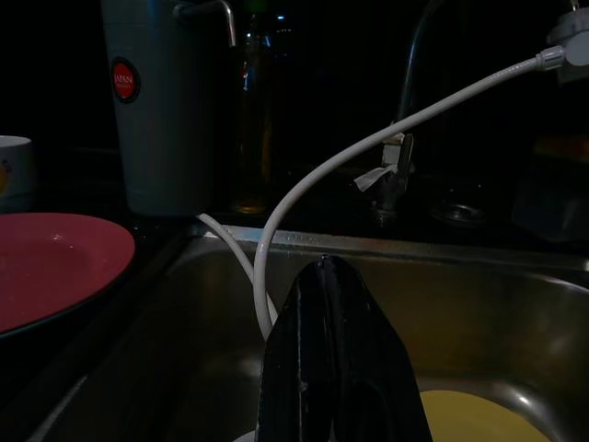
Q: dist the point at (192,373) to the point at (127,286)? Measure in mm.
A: It's about 181mm.
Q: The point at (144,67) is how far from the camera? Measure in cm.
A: I'd estimate 39.5cm.
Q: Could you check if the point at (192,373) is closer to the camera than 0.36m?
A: Nope
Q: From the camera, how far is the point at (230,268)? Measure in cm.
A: Maybe 45.8cm.
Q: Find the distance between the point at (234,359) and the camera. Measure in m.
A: Depth: 0.490m.
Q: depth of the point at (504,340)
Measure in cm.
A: 48.0cm, roughly.
